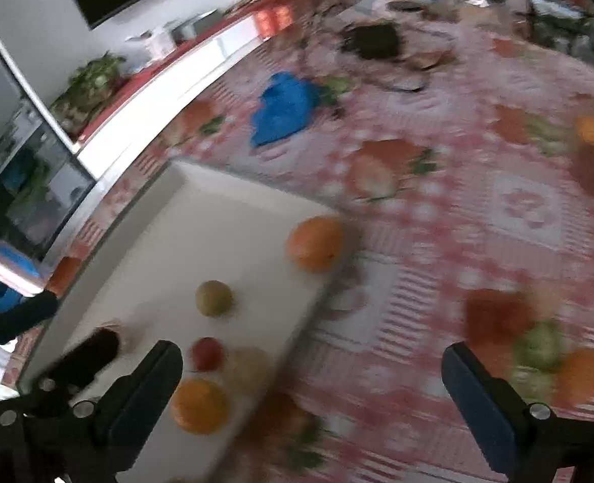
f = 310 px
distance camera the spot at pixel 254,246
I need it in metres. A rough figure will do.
The range from the camera to the spot at pixel 254,246 is 0.24 metres.
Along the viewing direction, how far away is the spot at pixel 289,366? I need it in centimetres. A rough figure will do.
In camera coordinates, the spot at pixel 289,366 has a depth of 19 centimetres.
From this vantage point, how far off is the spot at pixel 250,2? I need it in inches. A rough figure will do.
The depth of the spot at pixel 250,2 is 74 inches.
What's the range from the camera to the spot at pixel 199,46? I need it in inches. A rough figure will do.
In this image, the depth of the spot at pixel 199,46 is roughly 60 inches.
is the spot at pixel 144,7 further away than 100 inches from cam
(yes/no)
no
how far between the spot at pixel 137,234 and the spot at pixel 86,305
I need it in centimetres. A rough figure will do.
The distance from the spot at pixel 137,234 to the spot at pixel 86,305 is 9 centimetres.
